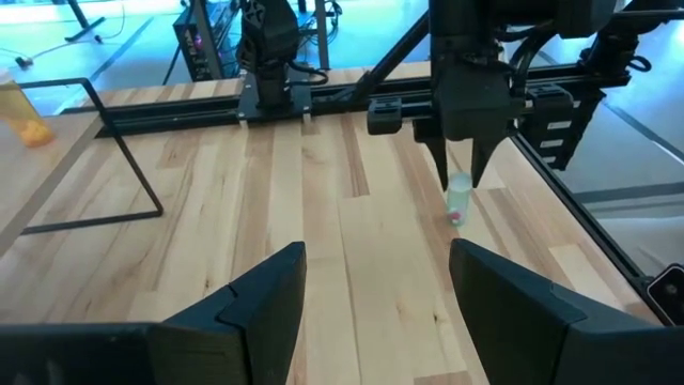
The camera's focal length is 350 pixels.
How far is the orange bottle displaced sideways from the gripper fingers? Use inches.
=> left by 11.2 inches
Tell me whether the jaws would still fall short of the orange bottle once pushed 5 inches along their axis. (Y/N)
=> Y
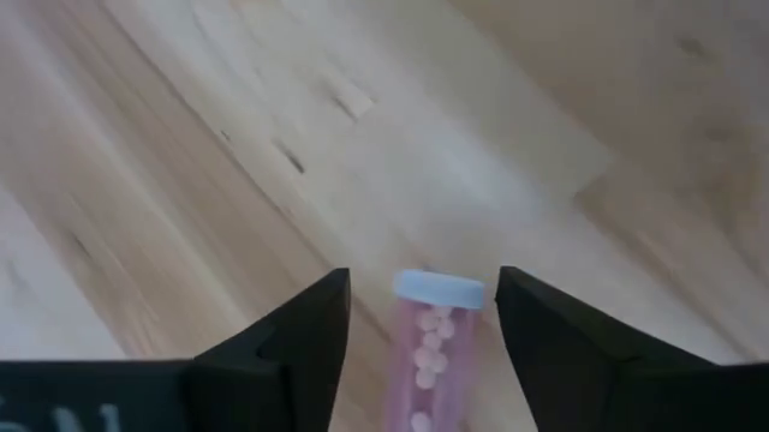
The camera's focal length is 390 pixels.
How far is the pink bottle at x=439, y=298 displaced sideways from the gripper fingers? Use inches.
=> right by 0.2 inches
